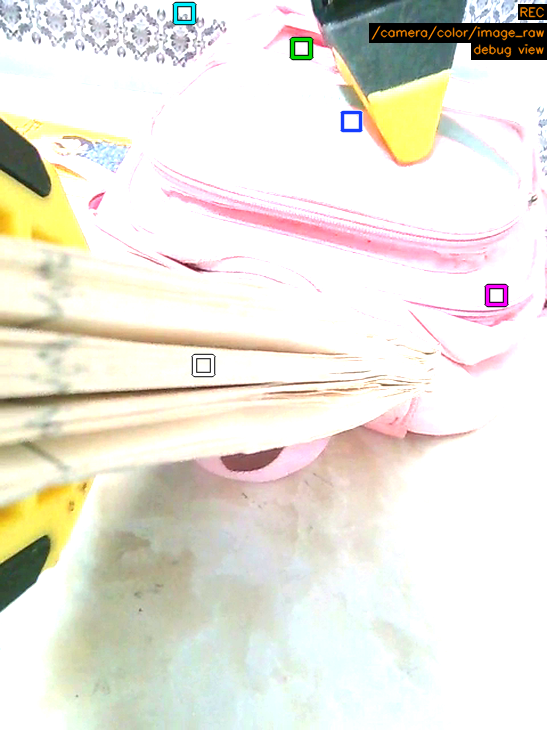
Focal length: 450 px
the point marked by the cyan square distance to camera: 68 cm
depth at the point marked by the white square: 7 cm
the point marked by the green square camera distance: 30 cm
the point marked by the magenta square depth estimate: 22 cm
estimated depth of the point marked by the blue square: 23 cm
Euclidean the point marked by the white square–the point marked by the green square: 32 cm
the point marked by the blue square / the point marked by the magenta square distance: 12 cm
